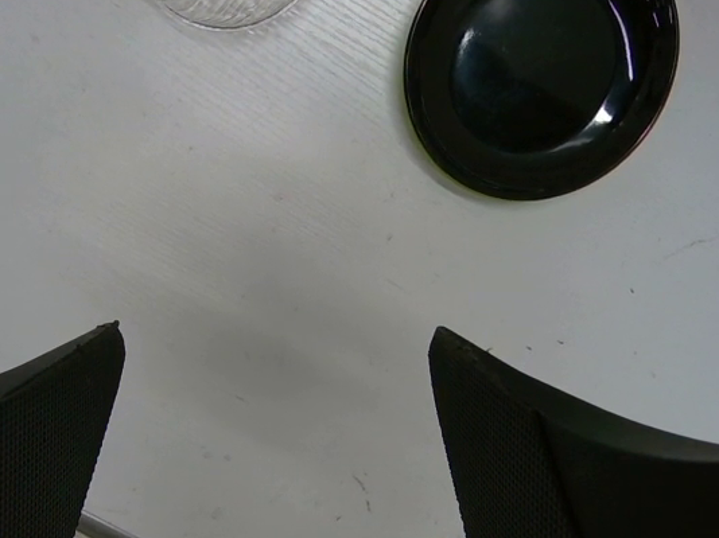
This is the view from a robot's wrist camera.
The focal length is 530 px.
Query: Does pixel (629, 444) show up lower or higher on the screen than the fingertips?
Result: Lower.
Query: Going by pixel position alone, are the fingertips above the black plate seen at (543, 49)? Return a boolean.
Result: False.
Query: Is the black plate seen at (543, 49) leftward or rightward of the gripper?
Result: Right.
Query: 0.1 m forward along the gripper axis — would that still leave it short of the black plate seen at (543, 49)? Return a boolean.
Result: True
